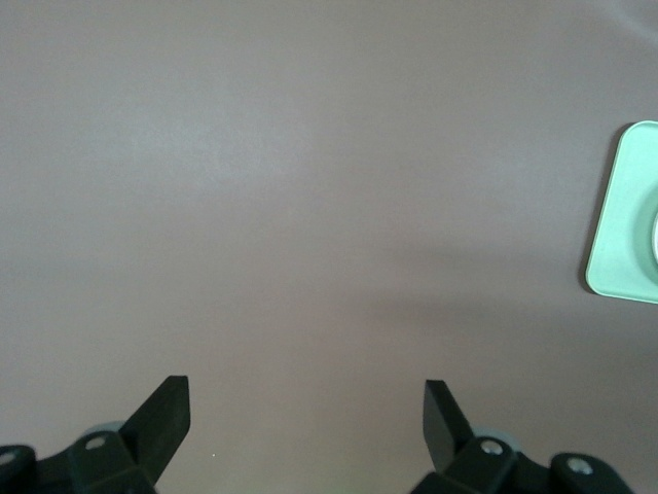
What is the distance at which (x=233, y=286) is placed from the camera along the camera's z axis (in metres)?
0.63

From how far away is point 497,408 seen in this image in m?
0.66

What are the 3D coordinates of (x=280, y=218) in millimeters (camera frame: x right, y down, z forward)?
(-80, -50, 616)

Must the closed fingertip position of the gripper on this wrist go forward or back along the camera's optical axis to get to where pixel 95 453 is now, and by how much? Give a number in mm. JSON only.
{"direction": "back", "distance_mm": 64}

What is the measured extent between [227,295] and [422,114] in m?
0.41

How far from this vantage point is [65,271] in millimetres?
630

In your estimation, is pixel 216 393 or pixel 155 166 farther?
pixel 216 393

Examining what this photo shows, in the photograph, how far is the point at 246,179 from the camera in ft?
2.00

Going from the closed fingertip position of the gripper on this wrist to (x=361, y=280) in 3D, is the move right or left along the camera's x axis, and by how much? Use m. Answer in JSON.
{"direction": "right", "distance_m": 0.056}

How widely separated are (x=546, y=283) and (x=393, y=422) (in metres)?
0.34

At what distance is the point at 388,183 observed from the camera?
0.61 meters

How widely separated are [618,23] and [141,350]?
0.88m

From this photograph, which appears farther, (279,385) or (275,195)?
(279,385)

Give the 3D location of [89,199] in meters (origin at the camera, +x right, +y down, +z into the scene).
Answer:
(-0.376, -0.081, 0.614)

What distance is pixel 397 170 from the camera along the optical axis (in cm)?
60.5

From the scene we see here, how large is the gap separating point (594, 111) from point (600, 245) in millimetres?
202

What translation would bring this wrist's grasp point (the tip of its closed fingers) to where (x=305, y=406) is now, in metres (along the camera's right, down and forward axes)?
(-0.033, 0.194, 0.494)

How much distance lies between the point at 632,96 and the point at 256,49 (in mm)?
562

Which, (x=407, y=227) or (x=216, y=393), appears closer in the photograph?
(x=407, y=227)

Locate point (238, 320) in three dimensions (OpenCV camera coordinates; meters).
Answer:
(-0.151, 0.111, 0.639)

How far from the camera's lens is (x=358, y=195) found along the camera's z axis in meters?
0.61

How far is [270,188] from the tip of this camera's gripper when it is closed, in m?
0.48

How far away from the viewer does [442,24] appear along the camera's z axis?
0.58m

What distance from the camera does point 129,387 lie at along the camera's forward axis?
65.7 cm

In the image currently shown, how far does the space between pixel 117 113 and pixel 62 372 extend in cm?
43.0
